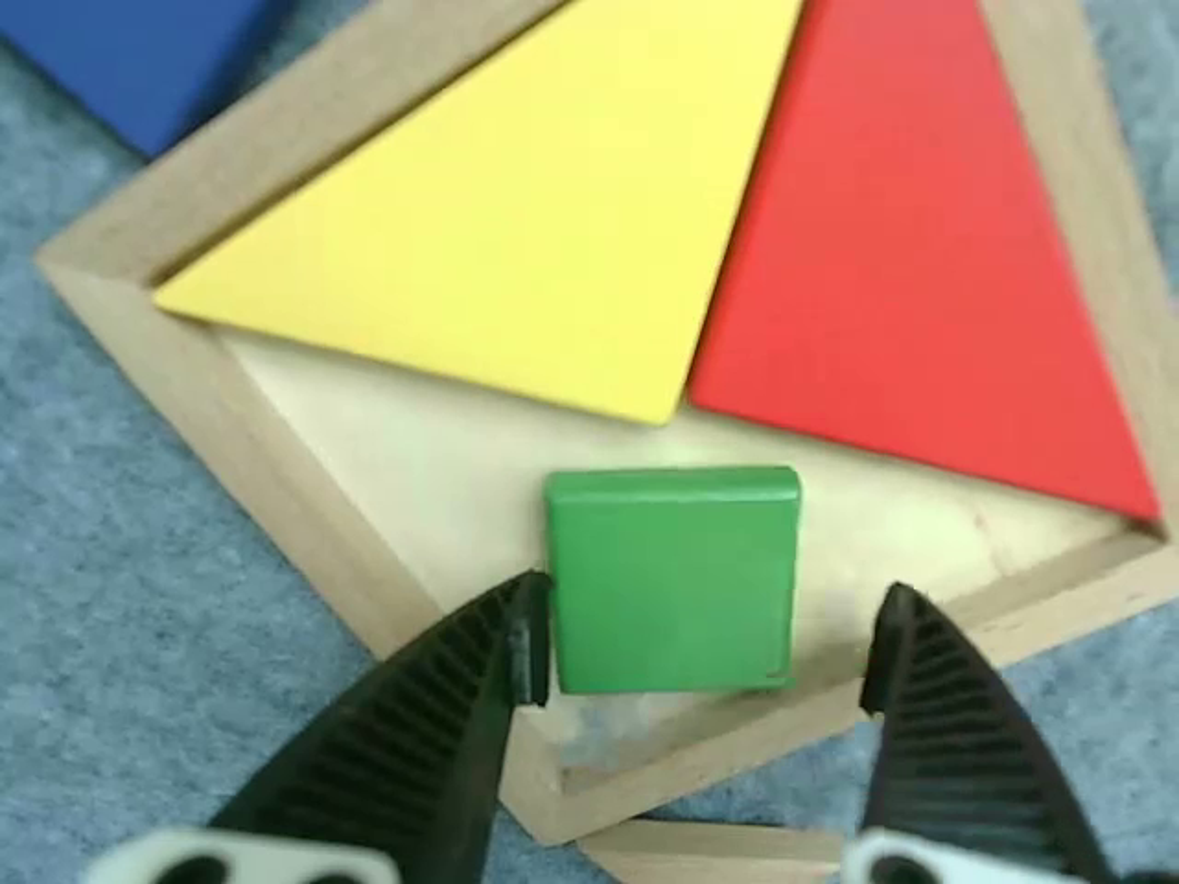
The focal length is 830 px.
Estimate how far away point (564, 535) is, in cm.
11.5
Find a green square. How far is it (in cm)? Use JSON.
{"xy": [673, 581], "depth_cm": 11.8}
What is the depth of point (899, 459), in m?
0.113
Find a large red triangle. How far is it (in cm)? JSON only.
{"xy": [922, 277], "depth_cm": 10.2}
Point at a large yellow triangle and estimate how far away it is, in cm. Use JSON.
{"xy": [516, 203], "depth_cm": 9.9}
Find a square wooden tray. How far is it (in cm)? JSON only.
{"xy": [277, 498], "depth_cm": 11.8}
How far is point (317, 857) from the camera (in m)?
0.071
